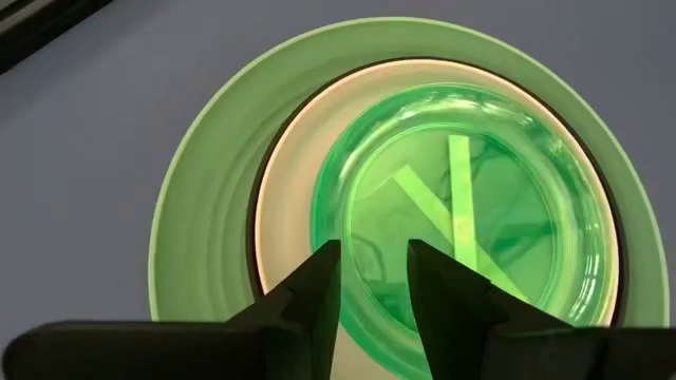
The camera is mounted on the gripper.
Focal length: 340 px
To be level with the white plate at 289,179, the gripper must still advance 7.1cm.
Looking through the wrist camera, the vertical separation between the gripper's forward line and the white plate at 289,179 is 0.2cm up.
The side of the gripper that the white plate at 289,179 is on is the left.
